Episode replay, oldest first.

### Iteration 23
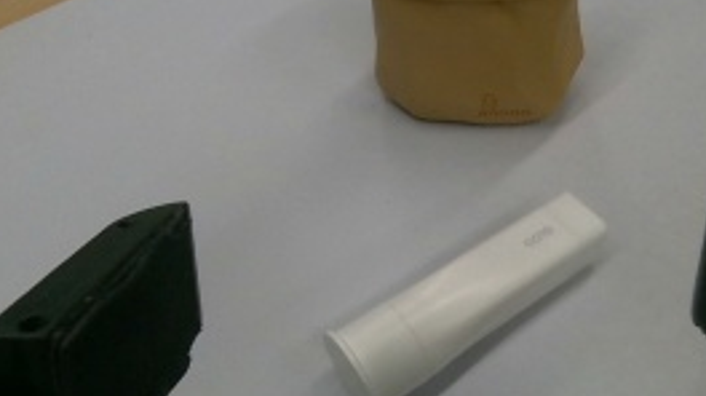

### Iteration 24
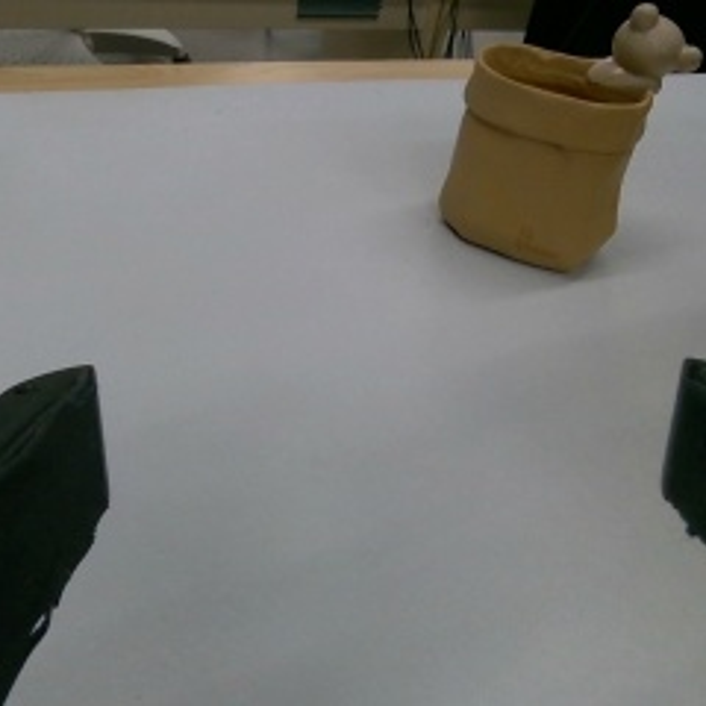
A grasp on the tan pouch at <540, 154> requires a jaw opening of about 7.2 cm.
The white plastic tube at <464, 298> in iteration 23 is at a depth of 16.2 cm.
